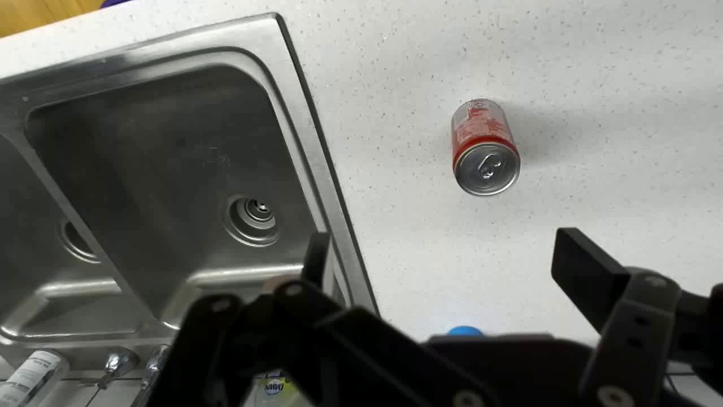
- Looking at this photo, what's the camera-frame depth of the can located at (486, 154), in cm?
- About 35.8cm from the camera.
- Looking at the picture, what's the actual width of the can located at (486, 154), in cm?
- I'd estimate 5.2cm.
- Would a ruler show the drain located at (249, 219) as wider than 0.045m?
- yes
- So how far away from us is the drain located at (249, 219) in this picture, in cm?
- Maybe 75.3cm.
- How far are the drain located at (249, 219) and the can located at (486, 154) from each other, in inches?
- Around 20.0in.
